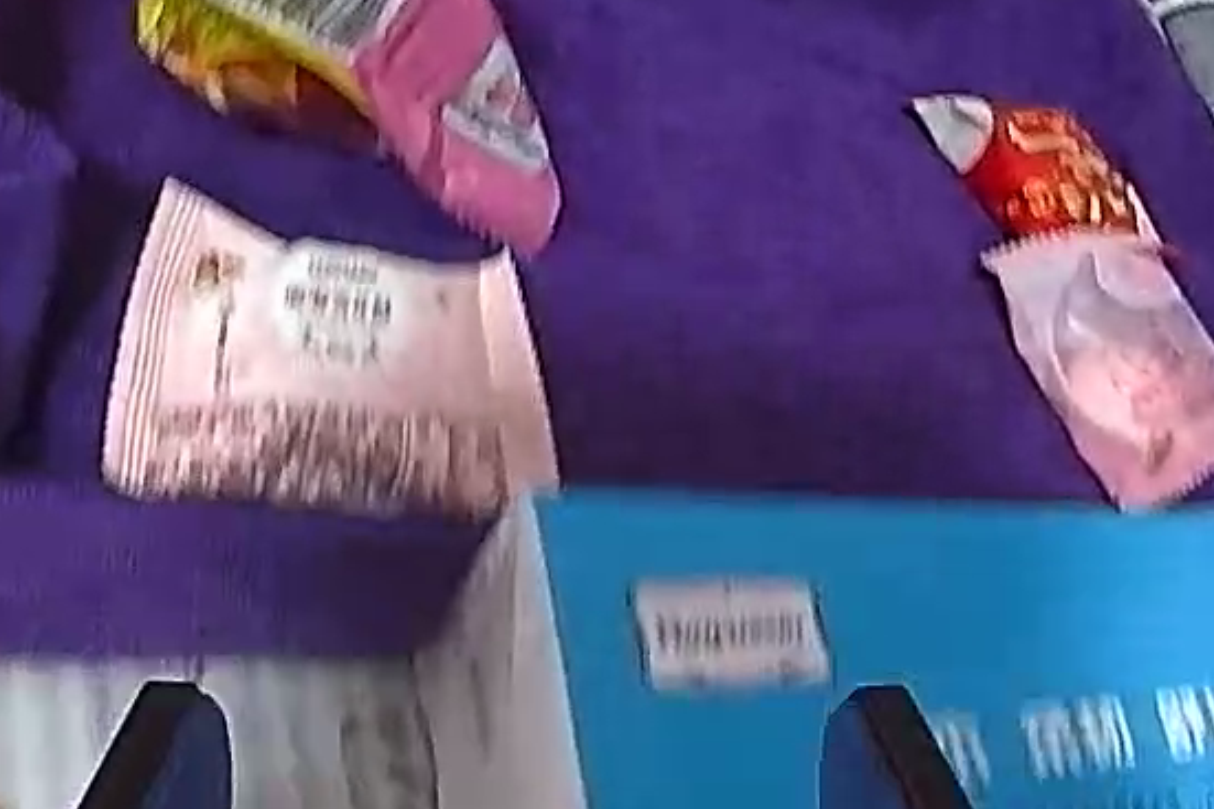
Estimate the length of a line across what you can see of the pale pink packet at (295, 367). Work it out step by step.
Real size ≈ 7.5 cm
Opposite edges: (121, 333), (546, 418)
Size in pixels = √((546 − 121)² + (418 − 333)²) = 433 px
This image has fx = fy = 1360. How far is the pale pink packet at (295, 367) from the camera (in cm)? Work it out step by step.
Depth = focal length × real size / size in pixels = 1360 × 7.5 / 433 = 23.6 cm
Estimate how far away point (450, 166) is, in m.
0.260
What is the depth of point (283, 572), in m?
0.193
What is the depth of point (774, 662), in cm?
17.2
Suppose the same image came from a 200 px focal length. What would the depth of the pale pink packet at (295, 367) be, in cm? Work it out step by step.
Depth = focal length × real size / size in pixels = 200 × 7.5 / 433 = 3.5 cm
